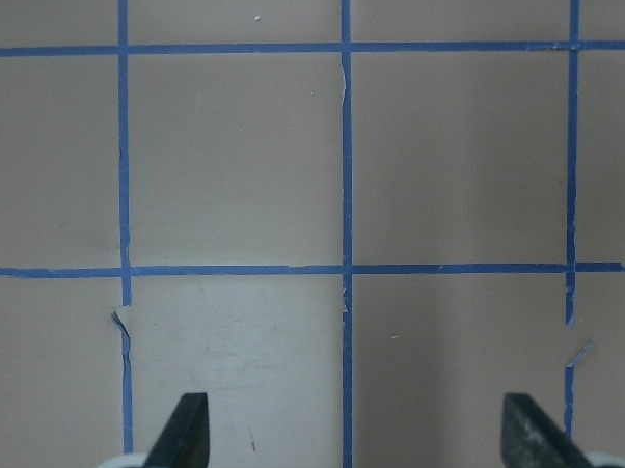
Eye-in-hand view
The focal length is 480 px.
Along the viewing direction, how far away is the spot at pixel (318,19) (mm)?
I'd say 513 mm.
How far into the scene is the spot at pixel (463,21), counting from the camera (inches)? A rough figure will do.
The camera is 20 in from the spot at pixel (463,21).
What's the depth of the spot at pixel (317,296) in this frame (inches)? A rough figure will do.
21 in from the camera.
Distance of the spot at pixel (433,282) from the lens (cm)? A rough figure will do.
Roughly 52 cm from the viewpoint.
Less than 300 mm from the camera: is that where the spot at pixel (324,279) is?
No
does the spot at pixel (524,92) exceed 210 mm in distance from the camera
Yes
